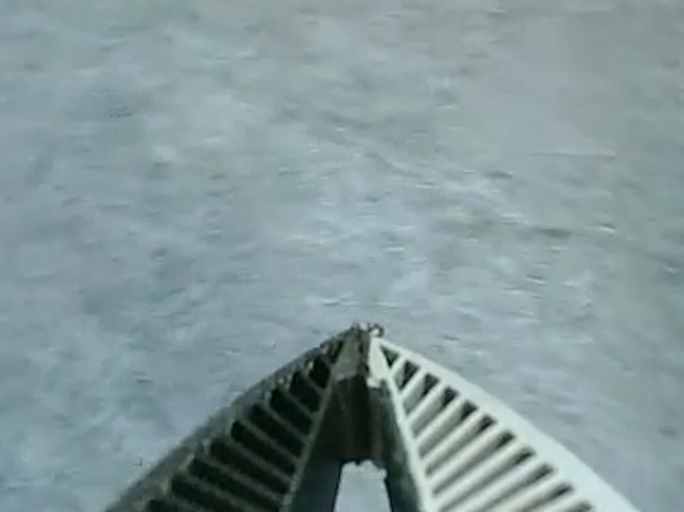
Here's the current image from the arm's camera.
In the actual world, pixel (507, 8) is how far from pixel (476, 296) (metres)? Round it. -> 0.10 m.
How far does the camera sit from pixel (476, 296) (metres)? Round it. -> 0.21 m.
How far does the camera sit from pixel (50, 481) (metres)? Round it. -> 0.20 m.
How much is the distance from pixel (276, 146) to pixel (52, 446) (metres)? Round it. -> 0.09 m.
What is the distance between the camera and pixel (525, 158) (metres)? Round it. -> 0.23 m.
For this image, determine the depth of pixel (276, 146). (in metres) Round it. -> 0.23 m.
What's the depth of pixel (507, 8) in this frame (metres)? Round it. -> 0.25 m.
